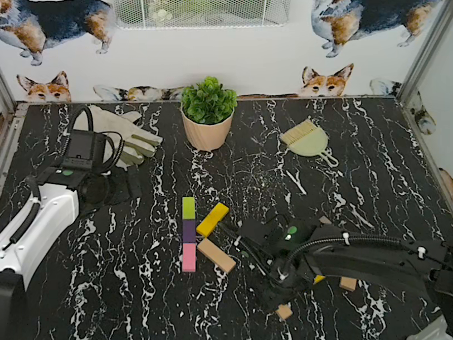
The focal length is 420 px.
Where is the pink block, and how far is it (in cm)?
(189, 251), 93.3 cm
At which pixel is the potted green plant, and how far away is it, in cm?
(208, 108), 103.6 cm
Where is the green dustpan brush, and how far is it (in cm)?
(309, 139), 114.5 cm
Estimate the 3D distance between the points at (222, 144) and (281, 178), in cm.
18.0
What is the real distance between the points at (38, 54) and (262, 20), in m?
0.621
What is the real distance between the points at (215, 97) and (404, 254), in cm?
61.3
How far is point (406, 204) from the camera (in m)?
1.020
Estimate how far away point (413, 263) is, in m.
0.494
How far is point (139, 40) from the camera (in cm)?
112.2
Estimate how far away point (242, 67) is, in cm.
123.2
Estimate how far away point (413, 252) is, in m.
0.500
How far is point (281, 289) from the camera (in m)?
0.734
